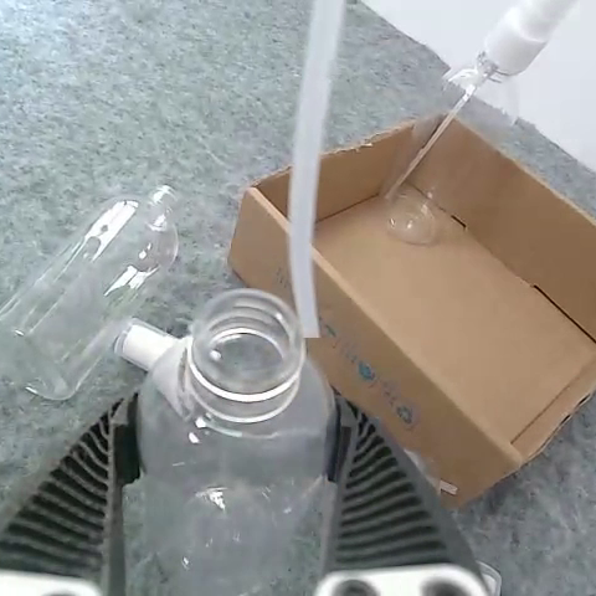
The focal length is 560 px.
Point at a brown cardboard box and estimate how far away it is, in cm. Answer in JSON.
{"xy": [474, 338], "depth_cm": 29.7}
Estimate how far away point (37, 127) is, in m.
0.323
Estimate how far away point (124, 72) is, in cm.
37.3
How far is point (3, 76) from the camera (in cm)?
34.4
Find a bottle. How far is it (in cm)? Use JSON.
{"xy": [235, 412], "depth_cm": 10.9}
